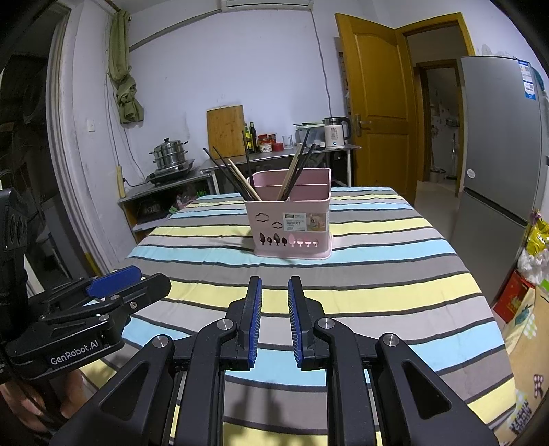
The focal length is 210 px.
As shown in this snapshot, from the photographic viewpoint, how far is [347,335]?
0.070 meters

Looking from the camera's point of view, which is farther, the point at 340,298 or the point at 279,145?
the point at 279,145

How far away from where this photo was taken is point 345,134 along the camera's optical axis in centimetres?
139.8

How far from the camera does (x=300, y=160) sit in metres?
0.340

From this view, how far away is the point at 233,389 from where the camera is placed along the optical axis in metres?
0.177

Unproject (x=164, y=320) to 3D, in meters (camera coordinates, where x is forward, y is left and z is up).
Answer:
(0.272, 0.166, -0.138)

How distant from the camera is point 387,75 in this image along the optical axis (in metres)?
1.271

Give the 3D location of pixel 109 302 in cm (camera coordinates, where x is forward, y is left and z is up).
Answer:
(9.4, 9.9, -4.3)

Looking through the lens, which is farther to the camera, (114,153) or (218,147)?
(218,147)

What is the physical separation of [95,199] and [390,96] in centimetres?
238.3

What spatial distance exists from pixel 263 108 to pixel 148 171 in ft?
3.760

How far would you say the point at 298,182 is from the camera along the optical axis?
1.315 ft

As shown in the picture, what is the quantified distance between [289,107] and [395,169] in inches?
44.40

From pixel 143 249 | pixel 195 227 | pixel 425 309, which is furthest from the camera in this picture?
pixel 195 227

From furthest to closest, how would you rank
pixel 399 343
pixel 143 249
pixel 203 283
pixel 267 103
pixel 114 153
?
pixel 267 103
pixel 114 153
pixel 143 249
pixel 203 283
pixel 399 343

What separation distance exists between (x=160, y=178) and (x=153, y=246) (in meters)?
1.006

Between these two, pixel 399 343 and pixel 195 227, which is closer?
pixel 399 343

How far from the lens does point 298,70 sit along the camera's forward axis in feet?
4.825

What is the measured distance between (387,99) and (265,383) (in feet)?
6.672

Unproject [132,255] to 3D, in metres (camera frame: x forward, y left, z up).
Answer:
(0.453, 0.360, -0.065)

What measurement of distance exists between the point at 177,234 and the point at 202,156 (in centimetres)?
136.5

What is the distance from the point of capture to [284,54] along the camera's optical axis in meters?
1.382

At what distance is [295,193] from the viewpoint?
368 millimetres
